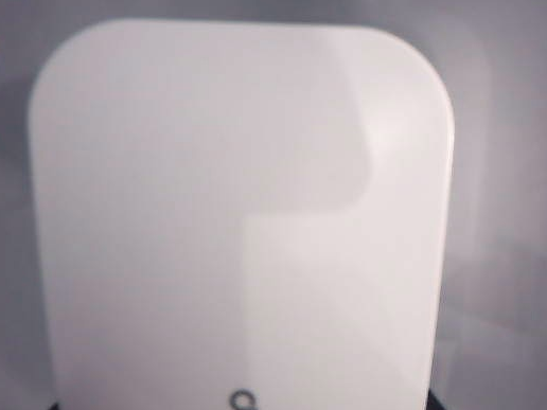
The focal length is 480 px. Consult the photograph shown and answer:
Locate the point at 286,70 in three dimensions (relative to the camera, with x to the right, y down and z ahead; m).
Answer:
(0.002, -0.019, 0.067)

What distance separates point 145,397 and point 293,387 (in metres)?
0.023

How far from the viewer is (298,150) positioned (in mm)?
69

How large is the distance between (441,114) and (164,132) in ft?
0.129

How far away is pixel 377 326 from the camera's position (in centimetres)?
7.5

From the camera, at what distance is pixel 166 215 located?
0.231 feet

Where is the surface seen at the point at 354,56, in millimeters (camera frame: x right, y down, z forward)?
(11, -21, 67)

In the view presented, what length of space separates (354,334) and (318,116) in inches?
1.34

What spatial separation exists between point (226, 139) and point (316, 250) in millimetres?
21

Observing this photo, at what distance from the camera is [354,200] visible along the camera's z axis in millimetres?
71

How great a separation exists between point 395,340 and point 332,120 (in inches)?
1.41

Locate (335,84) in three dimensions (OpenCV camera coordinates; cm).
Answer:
(0.9, -1.7, 6.8)

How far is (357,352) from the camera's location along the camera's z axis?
0.248 ft

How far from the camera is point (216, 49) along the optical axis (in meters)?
0.066

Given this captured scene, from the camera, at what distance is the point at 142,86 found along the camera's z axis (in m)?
0.067

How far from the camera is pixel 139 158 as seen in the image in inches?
2.70

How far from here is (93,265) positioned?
72 millimetres
